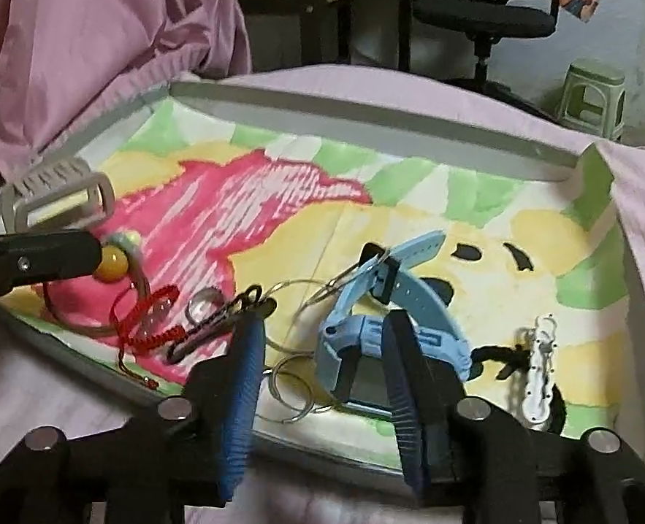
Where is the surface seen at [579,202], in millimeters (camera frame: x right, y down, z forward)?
(171, -35, 262)

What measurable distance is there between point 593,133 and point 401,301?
1748 mm

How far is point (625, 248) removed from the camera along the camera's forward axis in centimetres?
20.4

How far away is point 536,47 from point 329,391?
2.011 m

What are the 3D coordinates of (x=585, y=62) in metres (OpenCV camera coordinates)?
(1.133, -0.815, 1.533)

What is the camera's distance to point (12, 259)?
115 millimetres

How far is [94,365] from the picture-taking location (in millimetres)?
146

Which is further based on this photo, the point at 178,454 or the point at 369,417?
the point at 369,417

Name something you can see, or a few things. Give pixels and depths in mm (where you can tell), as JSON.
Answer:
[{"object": "tray", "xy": [359, 115], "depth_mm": 321}, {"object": "brown cord", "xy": [115, 261]}]

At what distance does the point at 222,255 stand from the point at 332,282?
0.061 m

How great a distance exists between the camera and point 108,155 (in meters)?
0.302

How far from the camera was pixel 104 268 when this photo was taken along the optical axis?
0.209 meters

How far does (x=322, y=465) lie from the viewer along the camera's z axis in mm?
137

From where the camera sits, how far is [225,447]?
0.072 meters

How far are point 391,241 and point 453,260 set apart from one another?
36 millimetres

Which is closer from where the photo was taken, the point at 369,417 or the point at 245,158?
the point at 369,417

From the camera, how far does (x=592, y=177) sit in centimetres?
25.5

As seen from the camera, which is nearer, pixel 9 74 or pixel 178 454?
pixel 178 454
